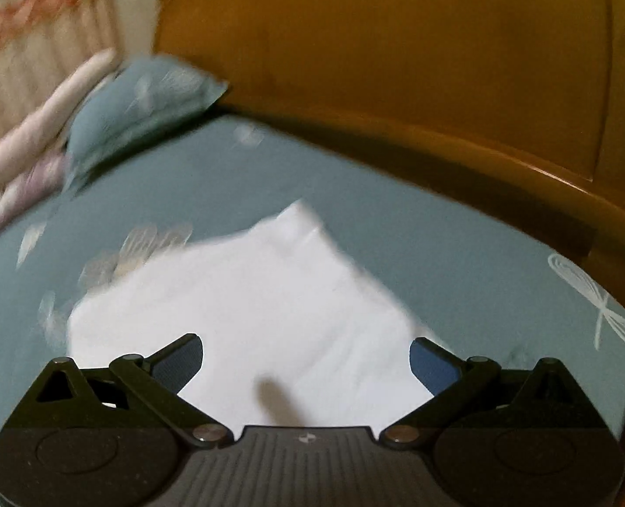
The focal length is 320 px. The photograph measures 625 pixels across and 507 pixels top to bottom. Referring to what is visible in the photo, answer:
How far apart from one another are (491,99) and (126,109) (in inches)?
27.70

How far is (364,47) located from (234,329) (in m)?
0.34

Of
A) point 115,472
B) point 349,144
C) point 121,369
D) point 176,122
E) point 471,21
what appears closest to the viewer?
point 115,472

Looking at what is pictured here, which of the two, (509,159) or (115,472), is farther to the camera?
(509,159)

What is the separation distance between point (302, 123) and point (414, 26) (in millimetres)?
241

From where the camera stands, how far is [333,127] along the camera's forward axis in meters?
0.41

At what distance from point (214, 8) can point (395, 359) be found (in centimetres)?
80.4

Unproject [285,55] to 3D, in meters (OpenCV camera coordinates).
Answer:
(-0.041, -0.317, 0.453)

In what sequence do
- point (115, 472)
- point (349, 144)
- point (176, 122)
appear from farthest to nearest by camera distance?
1. point (176, 122)
2. point (349, 144)
3. point (115, 472)

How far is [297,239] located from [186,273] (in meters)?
0.10

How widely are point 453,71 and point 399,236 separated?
17.1 cm

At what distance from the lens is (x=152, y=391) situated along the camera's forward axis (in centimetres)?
7.1

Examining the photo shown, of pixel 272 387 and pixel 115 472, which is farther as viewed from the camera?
pixel 272 387

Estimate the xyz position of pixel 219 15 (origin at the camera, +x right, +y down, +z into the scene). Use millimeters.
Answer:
(-206, -545, 576)

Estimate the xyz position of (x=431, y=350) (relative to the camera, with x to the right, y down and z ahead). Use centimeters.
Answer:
(4.5, 3.6, 11.3)

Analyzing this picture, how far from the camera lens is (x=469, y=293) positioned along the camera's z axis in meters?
0.23

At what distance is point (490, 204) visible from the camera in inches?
11.16

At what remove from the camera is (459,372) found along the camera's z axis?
9.0 centimetres

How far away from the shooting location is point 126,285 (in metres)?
0.27

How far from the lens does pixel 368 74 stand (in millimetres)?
342

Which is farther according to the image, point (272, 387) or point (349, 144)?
point (349, 144)

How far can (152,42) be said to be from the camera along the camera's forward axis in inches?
46.13

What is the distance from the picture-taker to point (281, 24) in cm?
42.6
